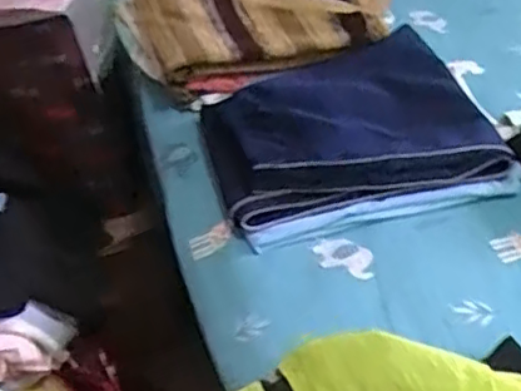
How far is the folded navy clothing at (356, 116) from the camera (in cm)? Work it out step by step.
Endpoints: (224, 206), (487, 118)
Actual size ≈ 30.7 cm
Size in the image = √((487 - 224)² + (206 - 118)²) = 277 px
Focal length ≈ 740 px
Distance = focal length × actual size / size in the image = 740 × 30.7 / 277 = 82.0 cm
